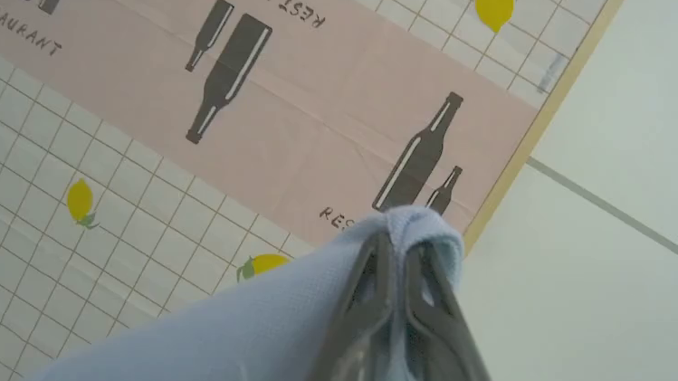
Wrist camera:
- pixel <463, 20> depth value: 56.7 cm
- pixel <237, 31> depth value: 60.6 cm
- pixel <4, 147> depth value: 65.3 cm
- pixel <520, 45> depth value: 55.8 cm
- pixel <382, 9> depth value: 58.0 cm
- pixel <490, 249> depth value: 73.2 cm
